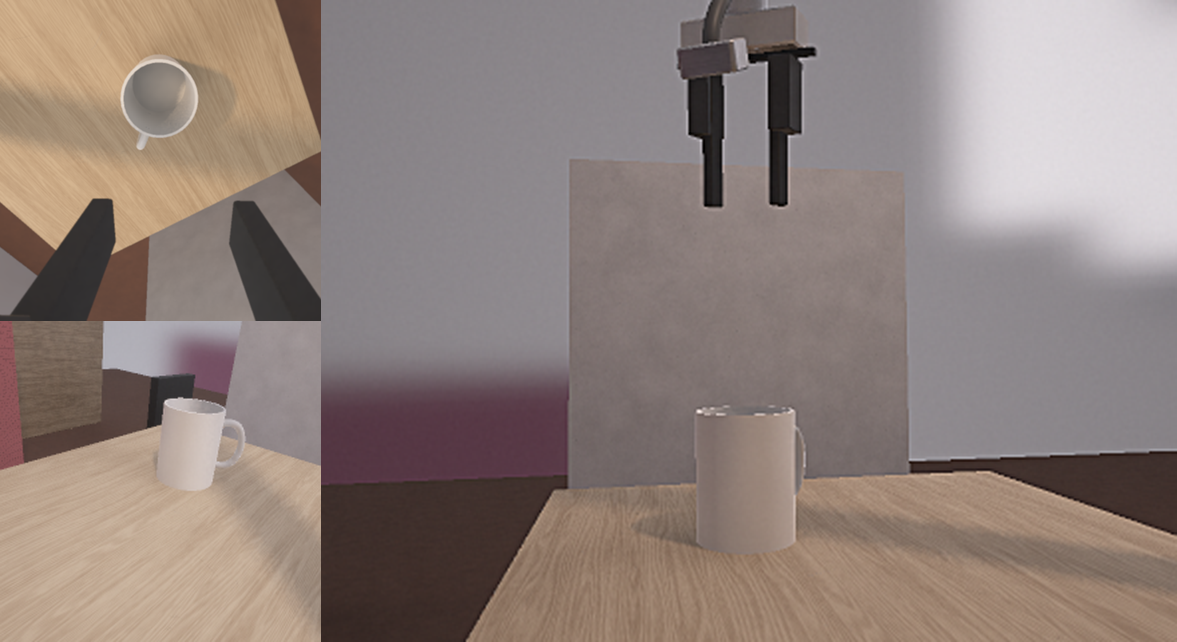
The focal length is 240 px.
The distance between the lens and the mug near (158, 98) is 36.8cm.
The distance between the lens and pixel (135, 42) is 33.9cm.
The distance between the lens and pixel (160, 253) is 85.1cm.
The distance between the lens and pixel (229, 148) is 40.9cm.
